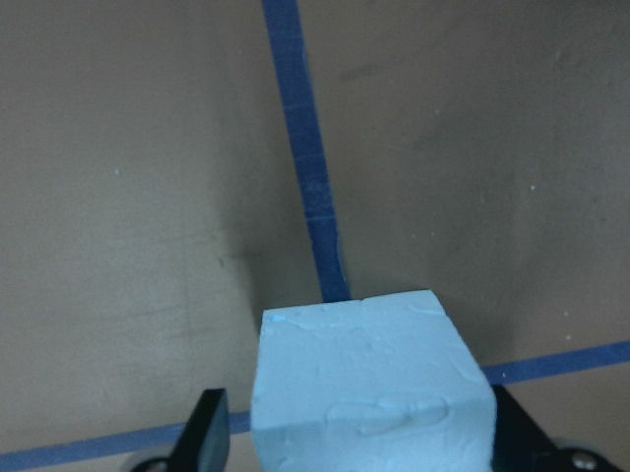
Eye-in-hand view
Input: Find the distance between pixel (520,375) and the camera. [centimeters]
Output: 17.9
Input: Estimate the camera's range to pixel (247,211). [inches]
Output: 6.0
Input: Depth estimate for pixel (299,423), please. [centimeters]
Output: 10.9
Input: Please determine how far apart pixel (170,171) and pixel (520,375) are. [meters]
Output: 0.151
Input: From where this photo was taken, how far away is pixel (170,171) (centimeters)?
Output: 14.8
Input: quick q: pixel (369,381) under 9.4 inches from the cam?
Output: Yes.
